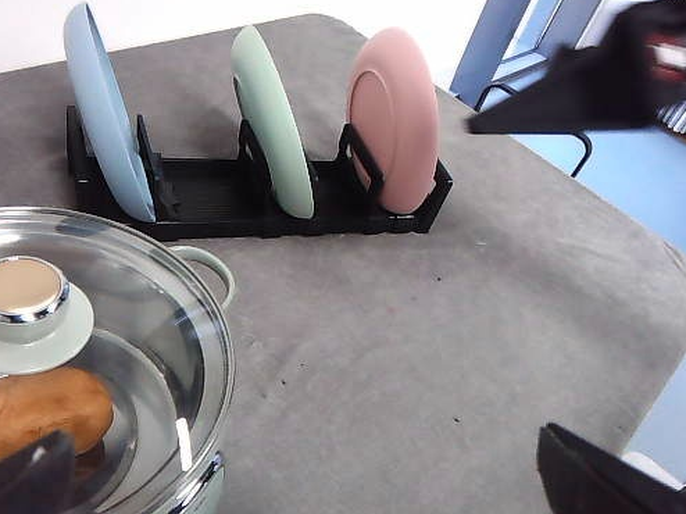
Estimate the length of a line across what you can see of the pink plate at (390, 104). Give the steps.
Actual size ≈ 19.5 cm
Edge pixels: (392, 28), (392, 211)
Size in the image = 211 - 28 = 183 px
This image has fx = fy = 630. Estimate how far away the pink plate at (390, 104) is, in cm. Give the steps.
Depth = focal length · actual size / size in the image = 630 · 19.5 / 183 = 67.1 cm
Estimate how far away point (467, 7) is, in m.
1.62
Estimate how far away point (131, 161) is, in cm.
56.1
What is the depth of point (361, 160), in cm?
73.2
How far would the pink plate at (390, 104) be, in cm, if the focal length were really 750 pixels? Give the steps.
Depth = focal length · actual size / size in the image = 750 · 19.5 / 183 = 79.9 cm
